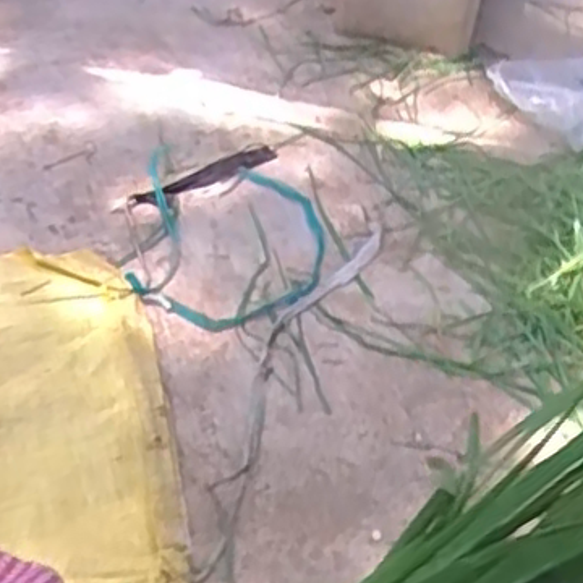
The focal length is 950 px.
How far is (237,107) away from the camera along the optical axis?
157.2 centimetres

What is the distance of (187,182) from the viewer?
135.4 cm

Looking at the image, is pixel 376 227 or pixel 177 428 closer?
pixel 177 428

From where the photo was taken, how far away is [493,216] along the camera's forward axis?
1.340 metres

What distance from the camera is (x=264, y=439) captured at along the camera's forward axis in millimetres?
999

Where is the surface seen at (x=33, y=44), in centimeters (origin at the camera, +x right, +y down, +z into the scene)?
(-45.5, -43.6, 166.8)

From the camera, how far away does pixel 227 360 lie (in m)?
1.076

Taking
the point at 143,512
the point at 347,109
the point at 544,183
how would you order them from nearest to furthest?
the point at 143,512, the point at 544,183, the point at 347,109

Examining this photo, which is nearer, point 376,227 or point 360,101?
point 376,227

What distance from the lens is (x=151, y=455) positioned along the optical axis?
3.140 feet

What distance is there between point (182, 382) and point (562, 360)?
1.502ft

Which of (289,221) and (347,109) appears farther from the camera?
(347,109)

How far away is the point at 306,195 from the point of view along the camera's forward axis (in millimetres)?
1376

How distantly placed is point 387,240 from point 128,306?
385 mm

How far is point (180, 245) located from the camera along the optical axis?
4.080 ft

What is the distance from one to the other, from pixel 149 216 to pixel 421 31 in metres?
0.789

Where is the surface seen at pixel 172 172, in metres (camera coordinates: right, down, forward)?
(-0.171, -0.171, 1.362)

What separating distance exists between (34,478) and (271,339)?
31.6 cm

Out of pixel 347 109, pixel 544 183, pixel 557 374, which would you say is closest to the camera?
pixel 557 374

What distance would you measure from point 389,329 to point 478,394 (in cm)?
14.1

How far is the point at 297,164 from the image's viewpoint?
57.25 inches

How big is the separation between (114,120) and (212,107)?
167 millimetres

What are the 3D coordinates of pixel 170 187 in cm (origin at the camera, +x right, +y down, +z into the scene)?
(-17.0, -14.8, 134.0)
